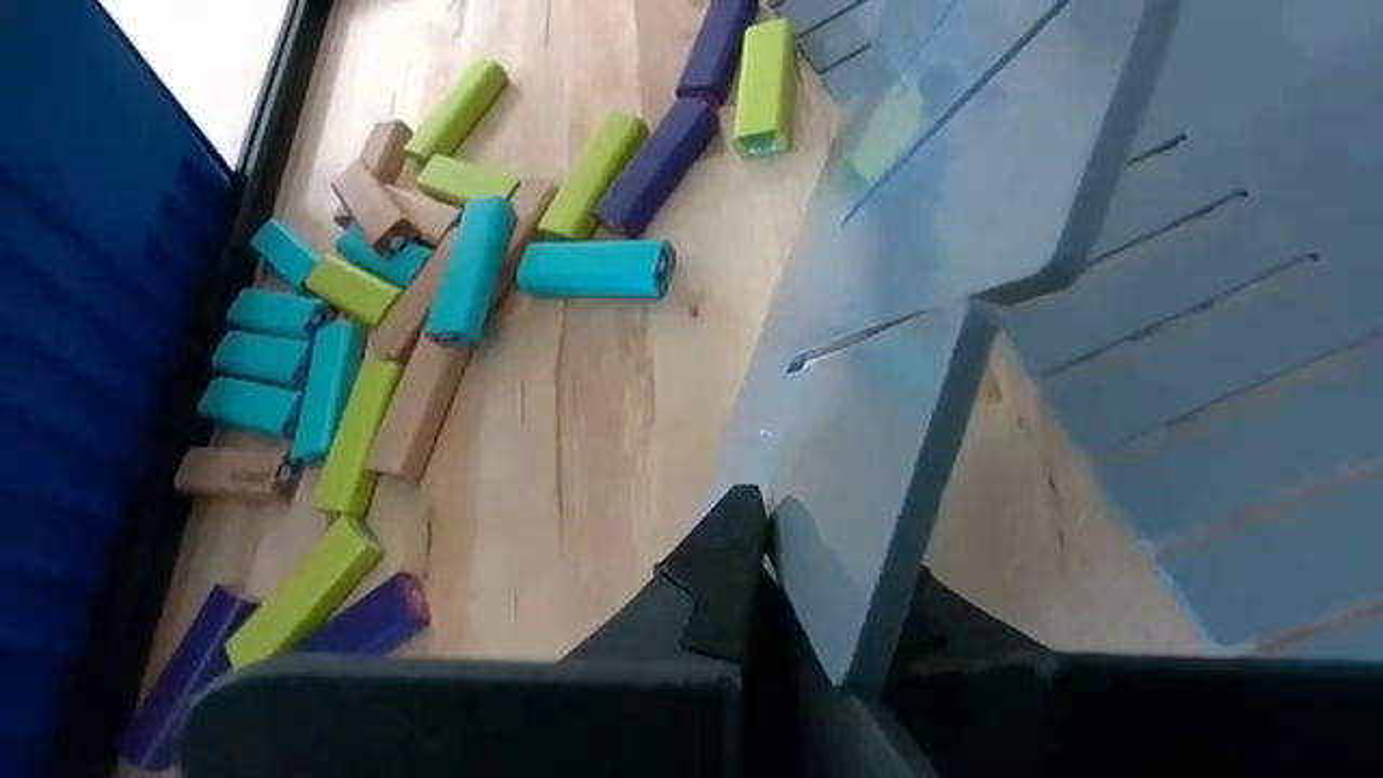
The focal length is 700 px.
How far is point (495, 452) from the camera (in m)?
0.31
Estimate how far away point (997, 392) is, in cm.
24.5
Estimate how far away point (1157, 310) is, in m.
0.24
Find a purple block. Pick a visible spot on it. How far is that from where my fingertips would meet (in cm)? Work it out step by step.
Where the fingertips would meet: pixel (761, 517), depth ≈ 11.0 cm
Purple block: pixel (640, 191), depth ≈ 33.5 cm
Ahead = object depth - fingertip depth = 33.5 - 11.0 = 22.5 cm
Right of the fingertips ≈ -3.7 cm
Down from the fingertips ≈ -11.6 cm
Straight-line distance = sqrt(ahead^2 + right^2 + down^2) = sqrt(22.5^2 + (-3.7)^2 + (-11.6)^2) = 25.6 cm
